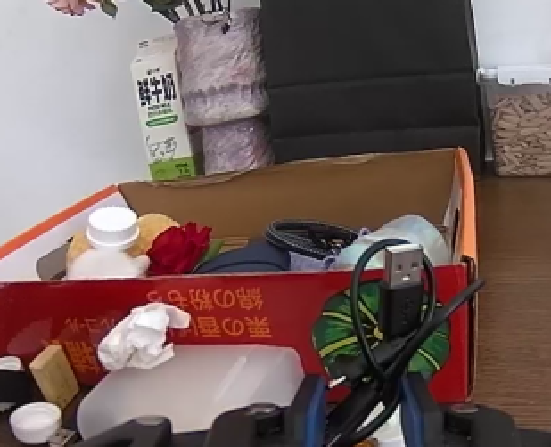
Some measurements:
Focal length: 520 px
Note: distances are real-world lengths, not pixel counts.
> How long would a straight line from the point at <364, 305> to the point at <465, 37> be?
42.3 cm
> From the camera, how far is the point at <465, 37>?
50.9 cm
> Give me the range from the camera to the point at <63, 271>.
40.2 cm
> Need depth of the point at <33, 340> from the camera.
28.5 cm
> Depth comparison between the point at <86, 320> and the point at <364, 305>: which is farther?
the point at <86, 320>
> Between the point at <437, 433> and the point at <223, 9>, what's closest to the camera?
the point at <437, 433>
